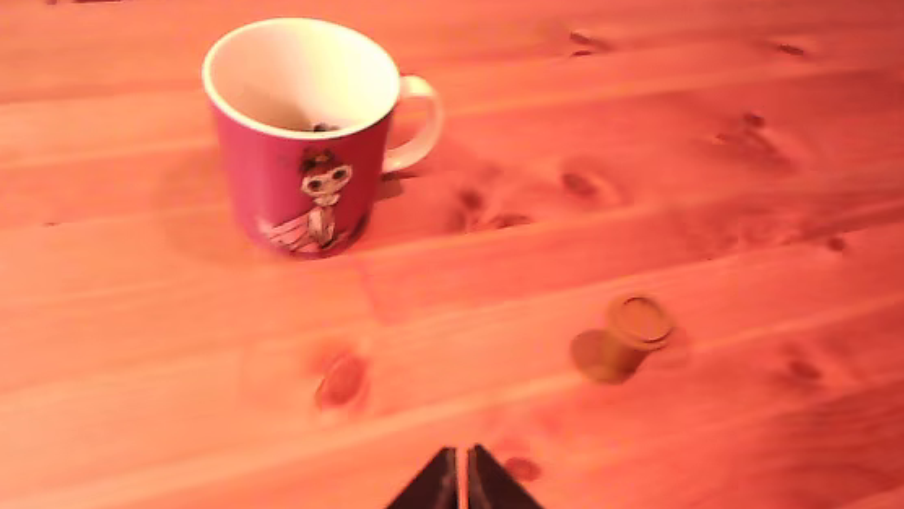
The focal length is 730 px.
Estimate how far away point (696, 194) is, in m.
0.432
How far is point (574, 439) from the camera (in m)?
0.321
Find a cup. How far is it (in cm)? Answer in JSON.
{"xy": [304, 93], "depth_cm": 36.2}
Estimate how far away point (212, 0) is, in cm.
47.9
